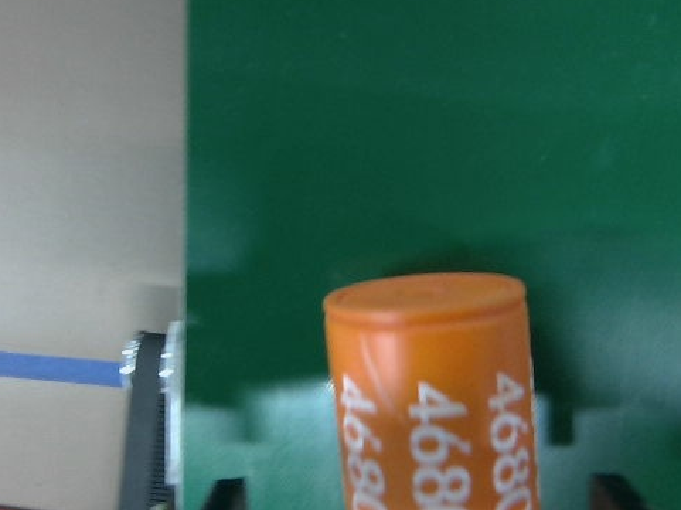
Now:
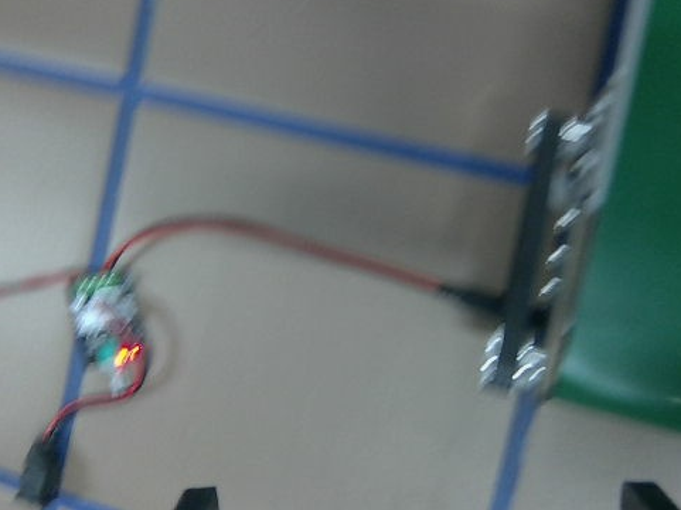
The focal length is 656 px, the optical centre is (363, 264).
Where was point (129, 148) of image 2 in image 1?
out of view
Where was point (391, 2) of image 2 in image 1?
out of view
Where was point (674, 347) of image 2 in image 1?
out of view
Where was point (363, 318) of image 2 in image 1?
out of view
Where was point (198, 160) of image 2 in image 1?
out of view
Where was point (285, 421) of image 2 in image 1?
out of view
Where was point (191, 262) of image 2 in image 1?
out of view
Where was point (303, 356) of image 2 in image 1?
out of view
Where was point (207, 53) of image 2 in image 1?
out of view
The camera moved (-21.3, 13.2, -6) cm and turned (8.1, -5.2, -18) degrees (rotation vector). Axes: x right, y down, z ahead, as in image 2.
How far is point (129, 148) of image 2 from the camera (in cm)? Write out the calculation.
Match in image 1: out of view, so can't triangulate
Estimated depth ≈ 35.8 cm
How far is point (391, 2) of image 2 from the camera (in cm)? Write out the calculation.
Match in image 1: out of view, so can't triangulate
Estimated depth ≈ 33.2 cm
